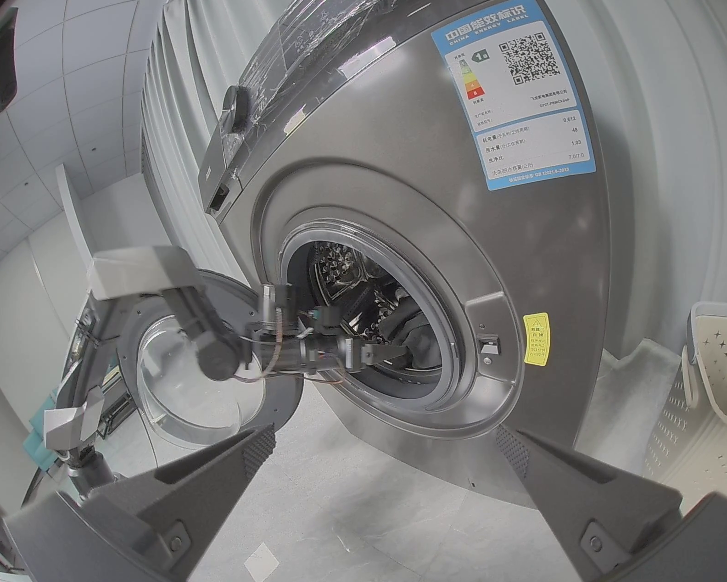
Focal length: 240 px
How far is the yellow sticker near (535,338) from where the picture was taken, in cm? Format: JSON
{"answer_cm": 15.9}
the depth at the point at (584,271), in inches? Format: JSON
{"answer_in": 4.6}
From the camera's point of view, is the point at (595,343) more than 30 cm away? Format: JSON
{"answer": false}
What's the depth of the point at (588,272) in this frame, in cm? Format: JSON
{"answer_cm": 11.4}
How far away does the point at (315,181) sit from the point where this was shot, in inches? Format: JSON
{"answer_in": 9.3}
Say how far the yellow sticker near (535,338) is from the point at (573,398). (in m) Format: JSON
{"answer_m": 0.080}
